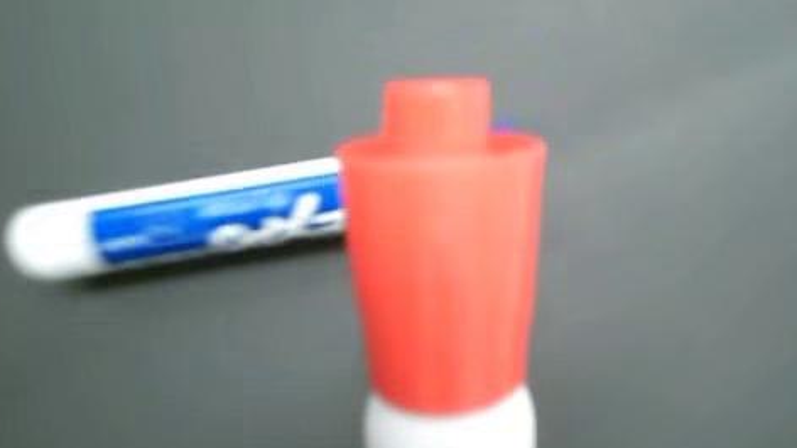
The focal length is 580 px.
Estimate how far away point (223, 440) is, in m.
0.148
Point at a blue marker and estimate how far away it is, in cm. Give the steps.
Pixel: (174, 222)
Edge pixels: (168, 182), (180, 261)
Size in the image = sqrt((180 - 168)^2 + (261 - 182)^2) = 80 px
Real size ≈ 1.8 cm
Distance = focal length * real size / size in the image = 580 * 1.8 / 80 = 13.1 cm
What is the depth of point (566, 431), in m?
0.138
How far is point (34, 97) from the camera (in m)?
0.150
